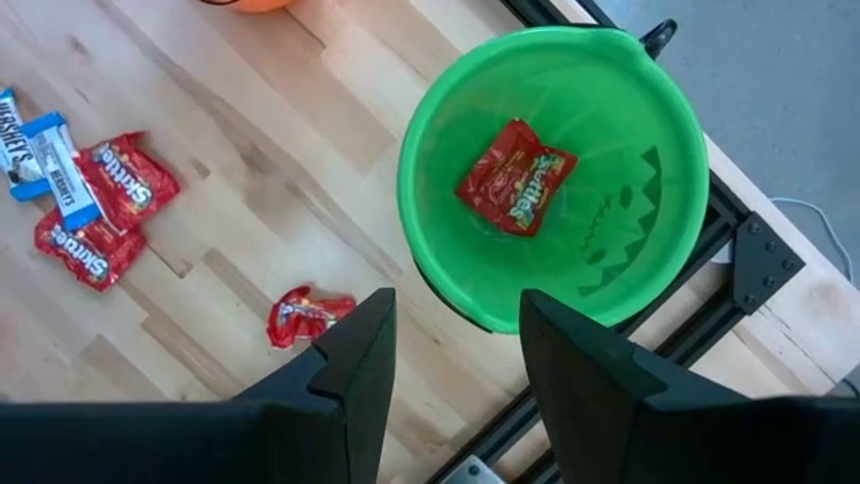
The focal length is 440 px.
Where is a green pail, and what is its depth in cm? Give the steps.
Position in the image: (632, 269)
Edges: (396, 193), (708, 164)
Span in pixels = sqrt((708 - 396)**2 + (193 - 164)**2) = 313 px
Actual span ~ 16.8 cm
Depth = focal length * actual span / span in pixels = 440 * 16.8 / 313 = 23.6 cm
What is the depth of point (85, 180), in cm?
36.3
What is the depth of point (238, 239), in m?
0.377
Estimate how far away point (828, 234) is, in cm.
118.6
